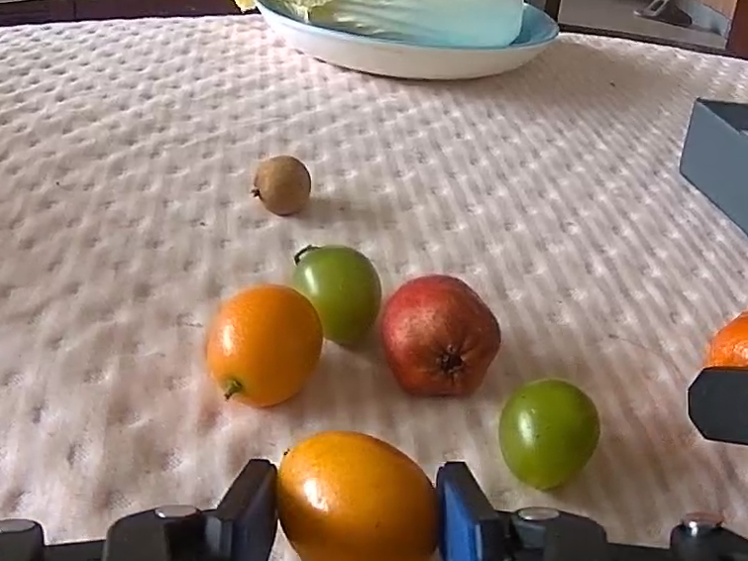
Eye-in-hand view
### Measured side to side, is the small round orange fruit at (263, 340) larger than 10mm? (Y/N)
Y

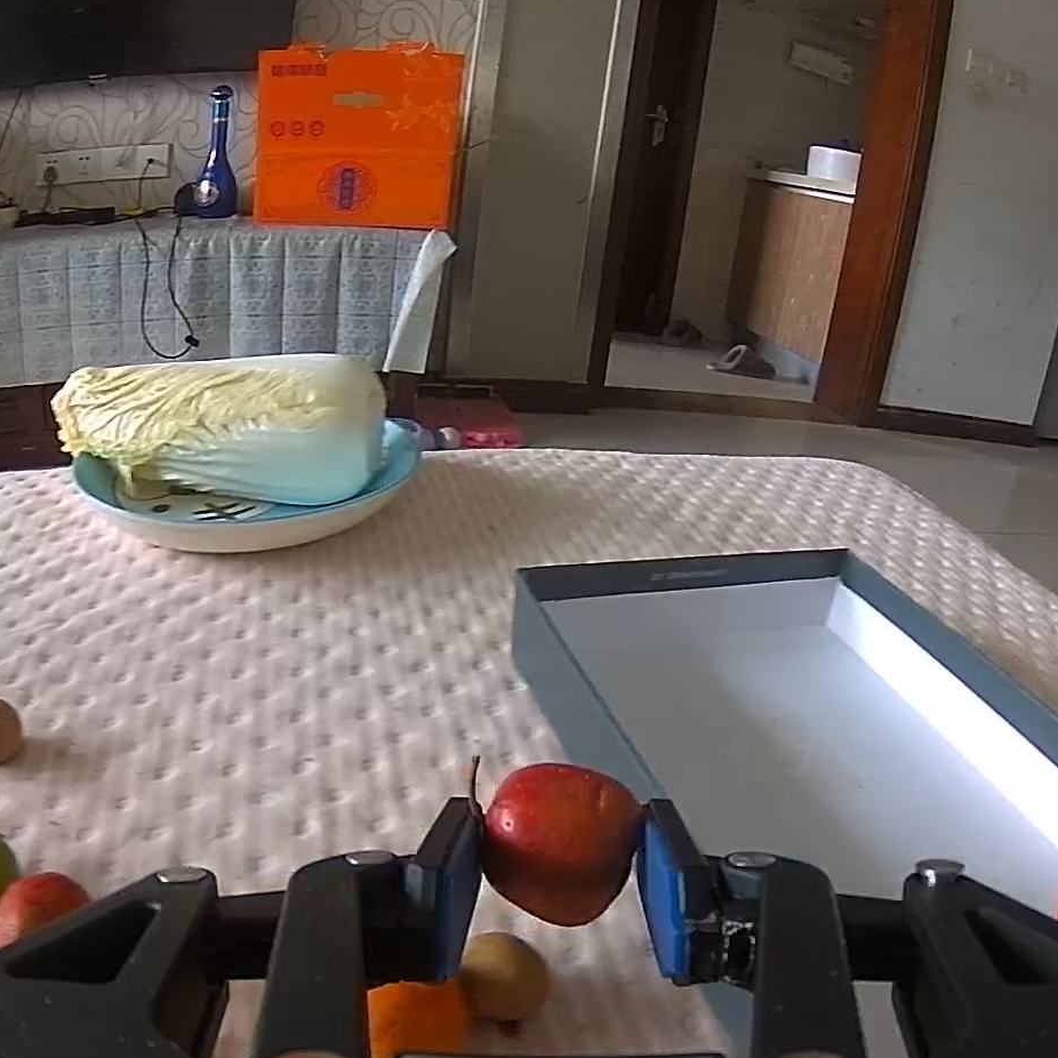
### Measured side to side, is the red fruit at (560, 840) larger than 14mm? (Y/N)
Y

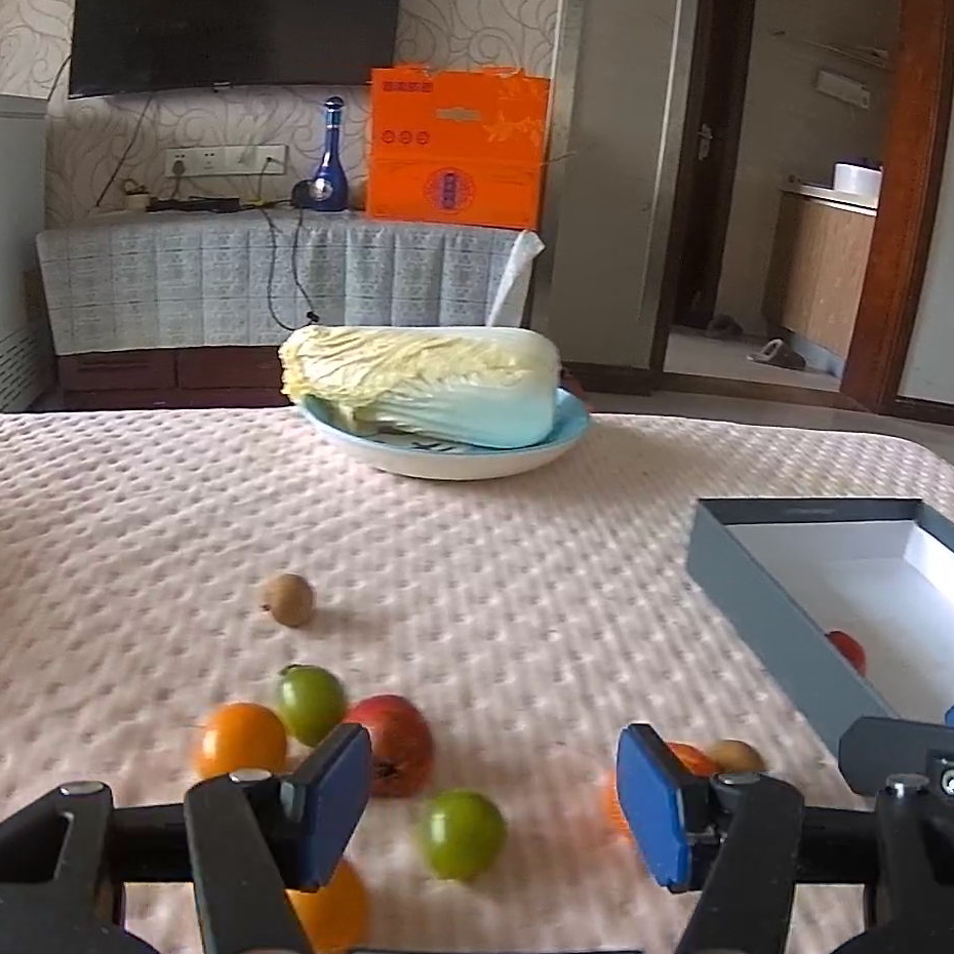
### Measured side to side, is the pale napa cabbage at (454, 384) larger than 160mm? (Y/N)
N

